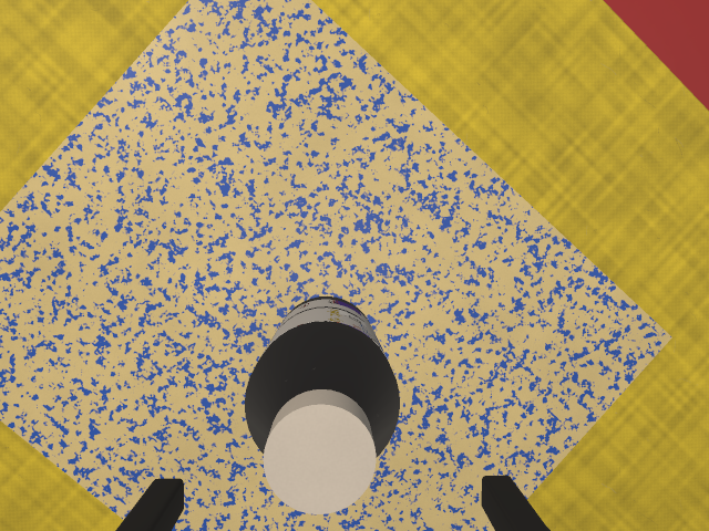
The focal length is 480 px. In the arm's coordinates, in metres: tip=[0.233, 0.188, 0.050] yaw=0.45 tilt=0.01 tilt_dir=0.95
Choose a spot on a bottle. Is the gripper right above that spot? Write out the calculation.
Bottle: at (321, 419)
Going straight down, the gripper lands at: (333, 450)
Error right in the picture ≈ -0.003 m
Error up in the picture ≈ 0.008 m
Picture right, in the arm's axes = (cos(yaw), sin(yaw)) = (cos(0.45), sin(0.45)) = (0.900, 0.435)
Picture up, in the arm's axes = (-sin(yaw), cos(yaw)) = (-0.435, 0.900)
Move = error right * picture right + error up * picture up = -0.003 * (0.900, 0.435) + 0.008 * (-0.435, 0.900) = (-0.006, 0.006) m
Goal = tip + move = (0.233, 0.188) + (-0.006, 0.006) = (0.227, 0.194) m
Length of the move = sqrt((-0.006)^2 + 0.006^2) = 0.008 m
Lined up (within 0.02 m)? 0.008 < 0.02, so yes
